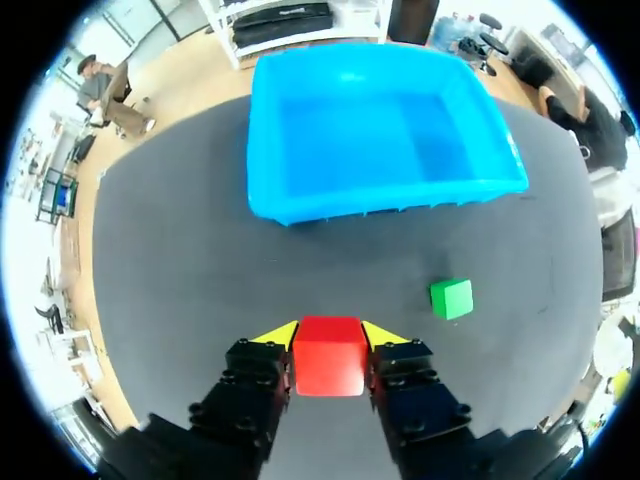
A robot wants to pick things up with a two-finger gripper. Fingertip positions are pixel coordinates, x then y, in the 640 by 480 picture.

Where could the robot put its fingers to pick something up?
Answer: [[443, 264], [452, 326]]

